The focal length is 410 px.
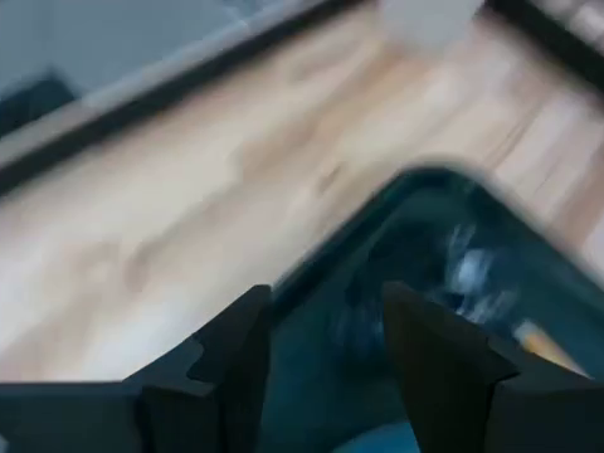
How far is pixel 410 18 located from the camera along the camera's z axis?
44.5cm

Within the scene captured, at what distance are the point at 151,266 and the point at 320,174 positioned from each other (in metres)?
0.17

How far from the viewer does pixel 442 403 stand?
0.241ft

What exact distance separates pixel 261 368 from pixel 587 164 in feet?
1.67

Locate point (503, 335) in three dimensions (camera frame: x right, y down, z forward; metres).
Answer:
(0.169, 0.092, 0.346)

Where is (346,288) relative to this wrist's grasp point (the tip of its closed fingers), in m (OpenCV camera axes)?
(0.030, 0.030, 0.224)

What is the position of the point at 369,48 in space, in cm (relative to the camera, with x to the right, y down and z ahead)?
(7.6, -20.4, 47.0)

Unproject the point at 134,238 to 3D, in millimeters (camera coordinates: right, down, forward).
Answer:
(-132, 9, 314)

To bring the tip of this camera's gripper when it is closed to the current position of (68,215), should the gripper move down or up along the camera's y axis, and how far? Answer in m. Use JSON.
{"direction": "up", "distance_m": 0.029}

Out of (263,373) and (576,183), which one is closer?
(263,373)

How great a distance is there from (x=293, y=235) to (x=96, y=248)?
156mm

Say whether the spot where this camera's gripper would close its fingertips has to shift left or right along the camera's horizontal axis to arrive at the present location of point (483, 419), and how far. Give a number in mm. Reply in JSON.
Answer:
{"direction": "right", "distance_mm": 21}

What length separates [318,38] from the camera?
0.46m

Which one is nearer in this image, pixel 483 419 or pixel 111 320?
pixel 483 419

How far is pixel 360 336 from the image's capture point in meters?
0.32

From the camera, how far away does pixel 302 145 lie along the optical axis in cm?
38.9

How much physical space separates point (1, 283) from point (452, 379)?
1.044 feet

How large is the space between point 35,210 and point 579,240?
0.49 meters

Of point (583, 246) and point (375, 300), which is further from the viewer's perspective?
point (583, 246)

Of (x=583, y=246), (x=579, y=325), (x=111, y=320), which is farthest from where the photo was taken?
(x=583, y=246)

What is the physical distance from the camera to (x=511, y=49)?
52.9 cm

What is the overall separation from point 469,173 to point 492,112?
0.13 meters

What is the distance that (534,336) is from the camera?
13.84 inches

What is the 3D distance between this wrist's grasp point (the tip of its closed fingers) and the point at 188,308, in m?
0.22

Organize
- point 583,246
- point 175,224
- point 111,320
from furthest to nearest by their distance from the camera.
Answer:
point 583,246, point 175,224, point 111,320

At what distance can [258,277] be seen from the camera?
323 mm

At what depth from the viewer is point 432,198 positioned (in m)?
0.39
